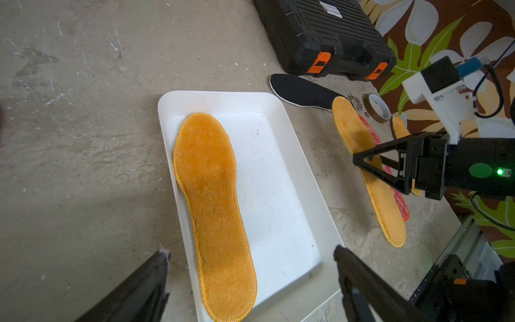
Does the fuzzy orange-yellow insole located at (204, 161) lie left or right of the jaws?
left
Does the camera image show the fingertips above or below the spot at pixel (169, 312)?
above
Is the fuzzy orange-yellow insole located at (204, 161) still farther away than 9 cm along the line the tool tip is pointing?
yep
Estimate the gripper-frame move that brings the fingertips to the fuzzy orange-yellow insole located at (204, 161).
6.5 cm to the left; 2.1 cm down; 14.3 cm forward
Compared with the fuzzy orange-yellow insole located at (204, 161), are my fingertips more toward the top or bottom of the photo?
bottom
